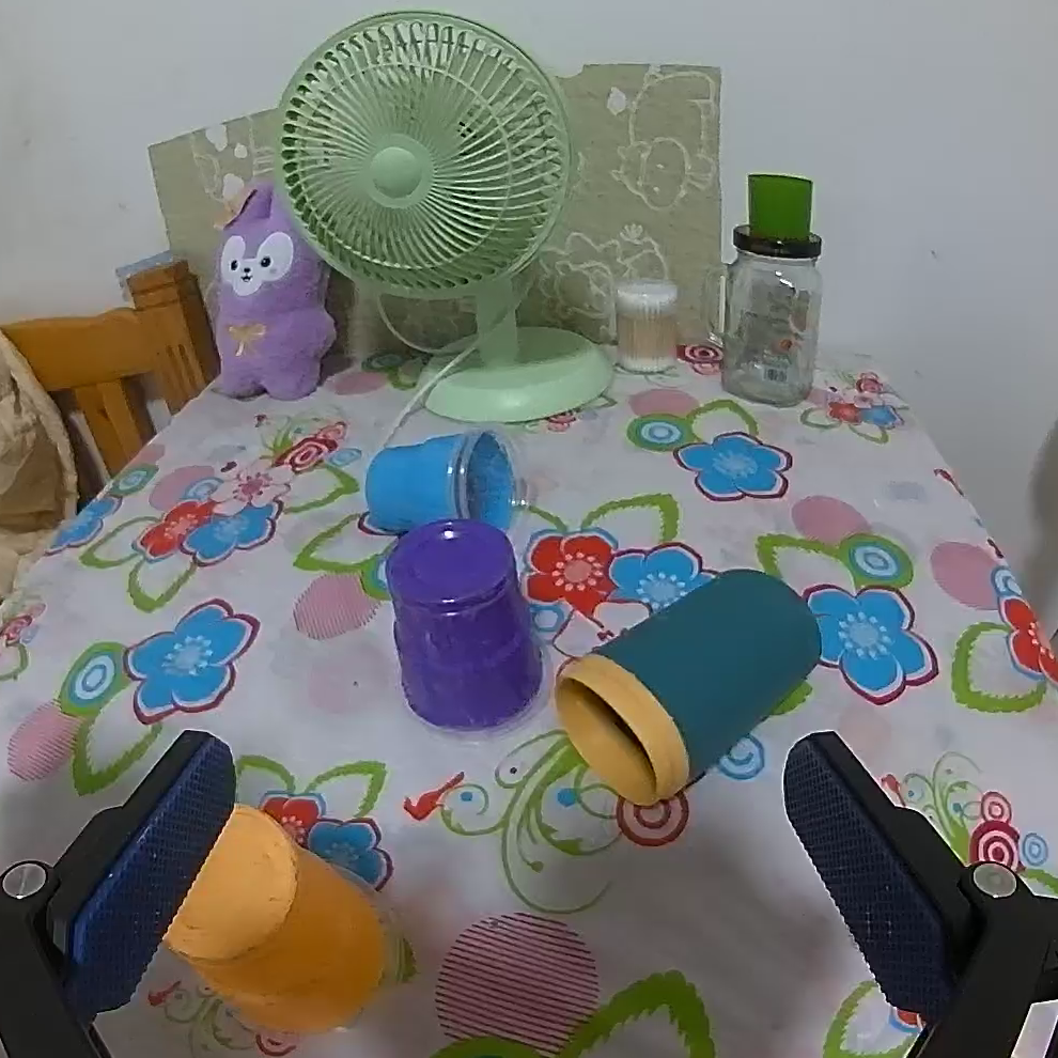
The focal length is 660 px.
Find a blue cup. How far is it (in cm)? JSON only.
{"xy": [441, 482], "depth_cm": 35.7}
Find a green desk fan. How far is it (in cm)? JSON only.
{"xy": [452, 215], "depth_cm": 39.2}
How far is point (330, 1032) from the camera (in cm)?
18.6
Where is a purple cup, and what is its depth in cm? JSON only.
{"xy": [465, 637], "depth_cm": 26.2}
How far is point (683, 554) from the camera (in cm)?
37.6
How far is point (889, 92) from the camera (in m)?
0.431
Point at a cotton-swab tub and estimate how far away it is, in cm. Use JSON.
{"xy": [647, 327], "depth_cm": 55.6}
